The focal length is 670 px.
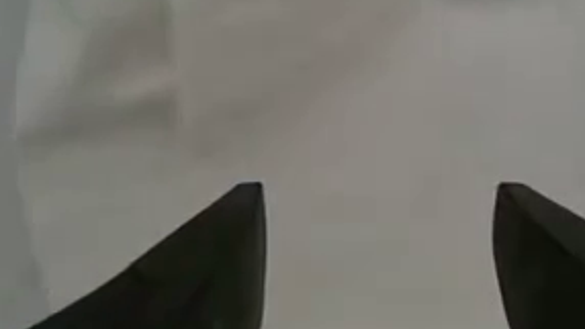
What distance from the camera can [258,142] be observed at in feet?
0.52

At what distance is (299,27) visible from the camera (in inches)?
6.19

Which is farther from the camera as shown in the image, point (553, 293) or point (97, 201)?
point (97, 201)

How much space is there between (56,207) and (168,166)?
0.092 feet

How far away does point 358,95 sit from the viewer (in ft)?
0.52

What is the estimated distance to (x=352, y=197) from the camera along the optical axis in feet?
0.53

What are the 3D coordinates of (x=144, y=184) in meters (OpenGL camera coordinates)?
(-0.035, -0.005, -0.160)

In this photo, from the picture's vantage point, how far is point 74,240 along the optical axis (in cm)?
16.1

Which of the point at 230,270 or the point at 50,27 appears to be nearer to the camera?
the point at 230,270

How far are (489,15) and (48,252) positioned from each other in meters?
0.12

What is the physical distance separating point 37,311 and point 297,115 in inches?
3.04

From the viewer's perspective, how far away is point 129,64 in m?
0.16

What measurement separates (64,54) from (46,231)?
4.2 centimetres

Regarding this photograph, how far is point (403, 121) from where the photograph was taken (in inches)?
6.30

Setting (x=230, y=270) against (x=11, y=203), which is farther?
(x=11, y=203)

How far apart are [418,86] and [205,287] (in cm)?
10.1

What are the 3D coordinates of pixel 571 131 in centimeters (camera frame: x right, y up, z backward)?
(6.9, 0.8, -16.1)

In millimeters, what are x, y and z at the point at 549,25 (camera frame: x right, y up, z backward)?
(63, 34, -159)

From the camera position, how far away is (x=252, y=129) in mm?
159

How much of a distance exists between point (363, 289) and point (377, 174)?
0.03m

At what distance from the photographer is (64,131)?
0.521 feet
